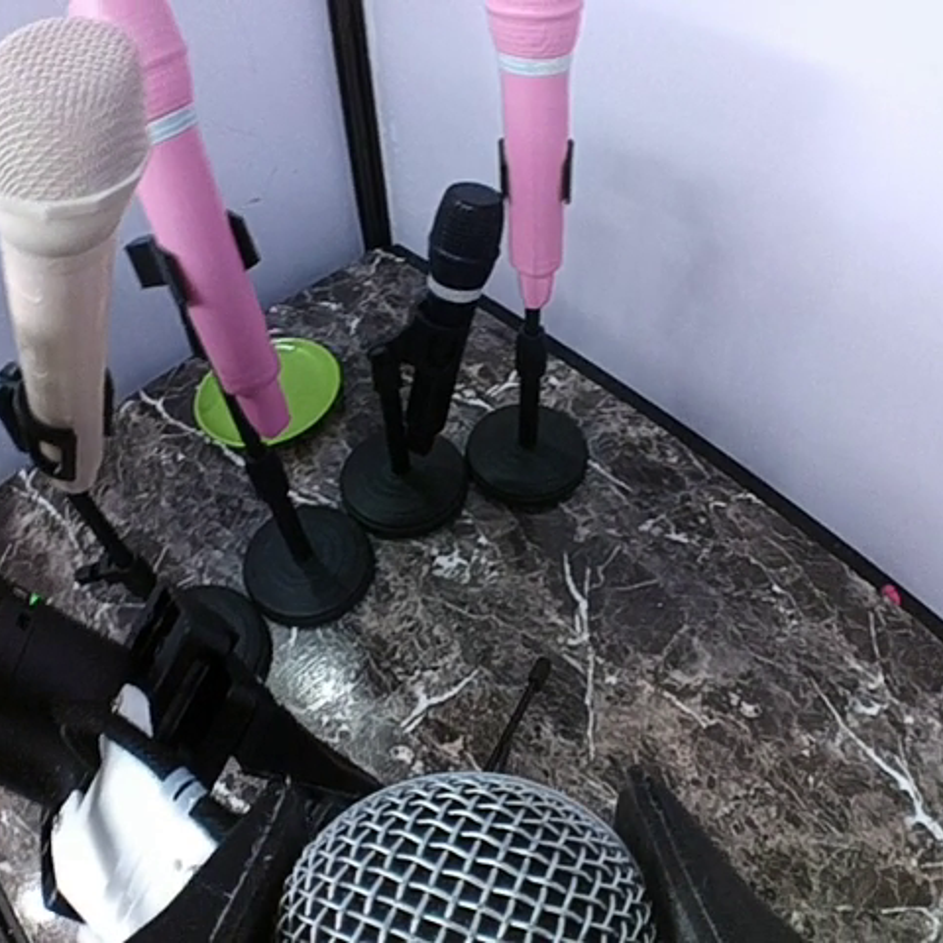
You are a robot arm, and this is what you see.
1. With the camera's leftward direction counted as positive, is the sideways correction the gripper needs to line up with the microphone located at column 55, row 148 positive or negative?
Positive.
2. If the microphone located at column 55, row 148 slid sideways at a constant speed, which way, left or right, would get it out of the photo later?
Right.
